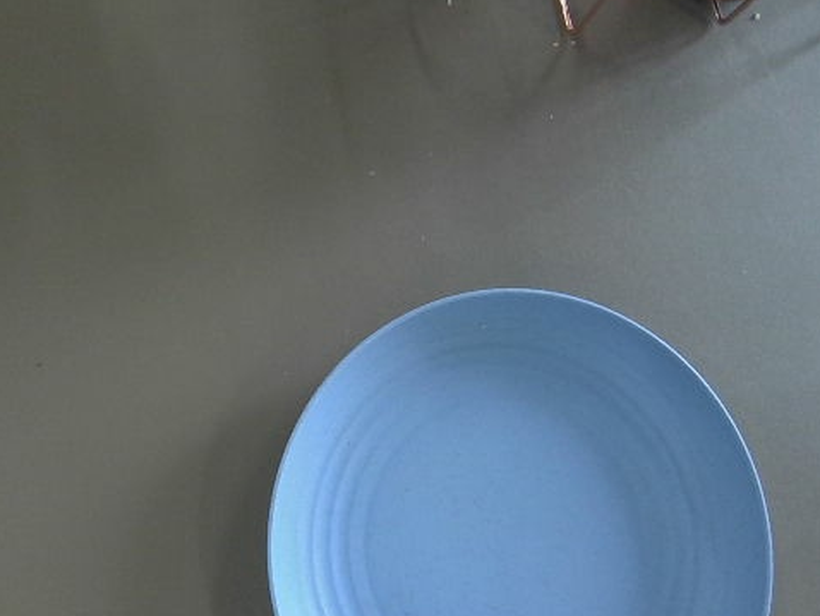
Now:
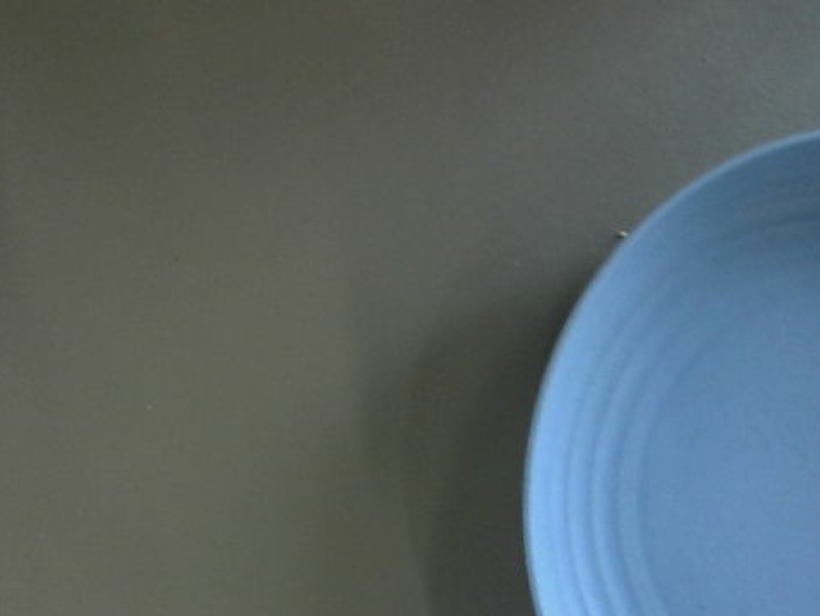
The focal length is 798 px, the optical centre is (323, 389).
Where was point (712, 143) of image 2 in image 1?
[425, 294]
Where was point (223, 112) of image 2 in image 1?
[83, 260]
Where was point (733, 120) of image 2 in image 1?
[439, 280]
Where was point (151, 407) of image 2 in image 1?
[17, 466]
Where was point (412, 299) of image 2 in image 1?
[212, 394]
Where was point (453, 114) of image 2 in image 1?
[246, 268]
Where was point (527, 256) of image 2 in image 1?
[295, 367]
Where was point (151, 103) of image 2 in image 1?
[31, 252]
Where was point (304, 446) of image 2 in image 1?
[129, 497]
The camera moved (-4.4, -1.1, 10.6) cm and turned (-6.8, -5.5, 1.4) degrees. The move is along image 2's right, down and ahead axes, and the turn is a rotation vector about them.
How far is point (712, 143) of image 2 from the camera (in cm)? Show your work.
In image 1: (425, 294)
Lens distortion: small
Corrected for the turn = (425, 294) rotated by (6.8, 5.5, -1.4) degrees = (504, 190)
Shift in x = 504 − 712 = -208 px
Pixels from centre = 504 − 323 = 181 px
Depth = (focal length × move right − pixels from centre × move ahead) / shift = (798 × (-4.4) − 181 × 10.6) / (-208) = (-3511.2 − 1918.6) / (-208) = -5429.8 / (-208) = 26.1 cm
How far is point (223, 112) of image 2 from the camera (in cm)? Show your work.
In image 1: (83, 260)
Lens distortion: small
Corrected for the turn = (83, 260) rotated by (6.8, 5.5, -1.4) degrees = (155, 170)
Shift in x = 155 − 223 = -68 px
Pixels from centre = 155 − 323 = -168 px
Depth = (focal length × move right − pixels from centre × move ahead) / shift = (798 × (-4.4) − (-168) × 10.6) / (-68) = (-3511.2 − (-1780.8)) / (-68) = -1730.4 / (-68) = 25.4 cm
